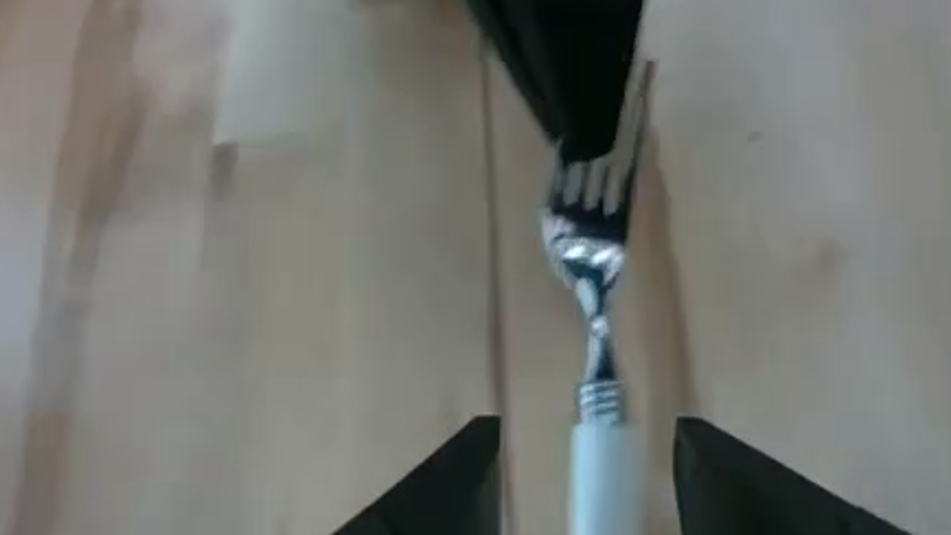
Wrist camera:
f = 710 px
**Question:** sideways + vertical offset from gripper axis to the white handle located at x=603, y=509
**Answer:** Right: 0.6 centimetres / down: 3.0 centimetres.

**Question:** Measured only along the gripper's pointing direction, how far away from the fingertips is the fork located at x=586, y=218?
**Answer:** 7.0 centimetres.

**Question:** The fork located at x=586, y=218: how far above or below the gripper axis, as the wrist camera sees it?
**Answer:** Up: 2.1 centimetres.

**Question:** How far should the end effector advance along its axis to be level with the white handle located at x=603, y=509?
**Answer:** 2.7 centimetres.

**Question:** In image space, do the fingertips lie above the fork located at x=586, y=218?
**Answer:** No.

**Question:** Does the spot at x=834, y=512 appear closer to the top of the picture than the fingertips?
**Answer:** No.

